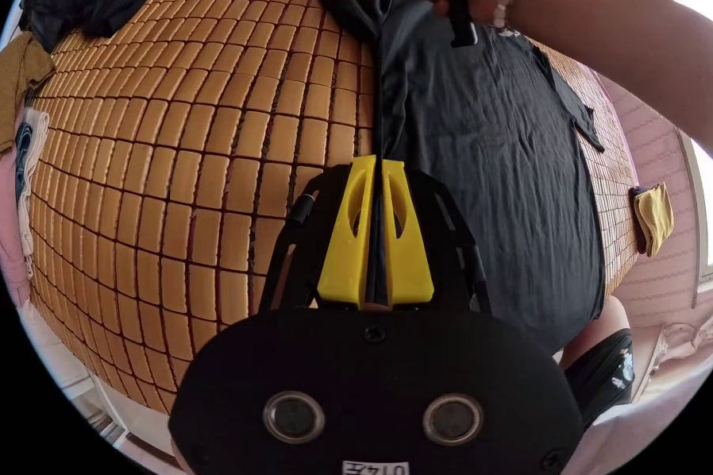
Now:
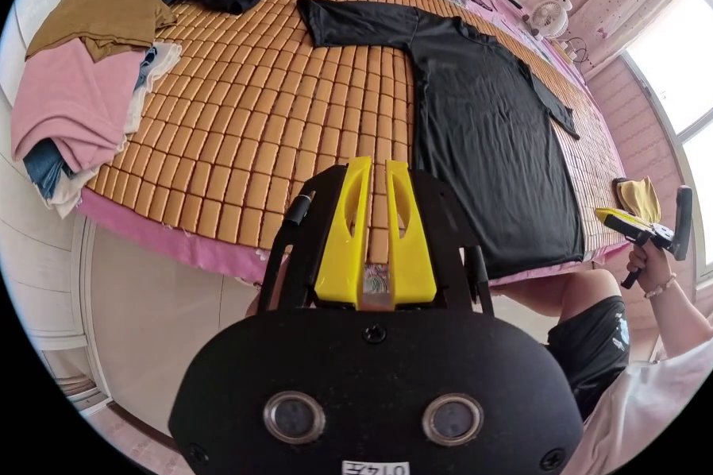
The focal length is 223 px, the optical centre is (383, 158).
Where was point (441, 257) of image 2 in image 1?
on the gripper
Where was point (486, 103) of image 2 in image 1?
[501, 131]
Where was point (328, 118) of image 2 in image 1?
[193, 242]
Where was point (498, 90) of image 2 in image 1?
[515, 101]
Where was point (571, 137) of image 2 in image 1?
[593, 149]
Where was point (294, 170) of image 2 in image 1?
[166, 339]
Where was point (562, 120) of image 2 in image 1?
[585, 128]
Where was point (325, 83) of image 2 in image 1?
[188, 158]
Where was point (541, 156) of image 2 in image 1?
[570, 199]
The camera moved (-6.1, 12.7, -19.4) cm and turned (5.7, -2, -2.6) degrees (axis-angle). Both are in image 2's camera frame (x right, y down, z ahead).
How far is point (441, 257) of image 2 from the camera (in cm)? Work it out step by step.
Match in image 1: it moves with the camera, so can't triangulate
Depth ≈ 7.1 cm
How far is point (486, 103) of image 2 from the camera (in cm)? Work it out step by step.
Match in image 1: (501, 131)
Lens distortion: too large to triangulate
Depth ≈ 48.7 cm
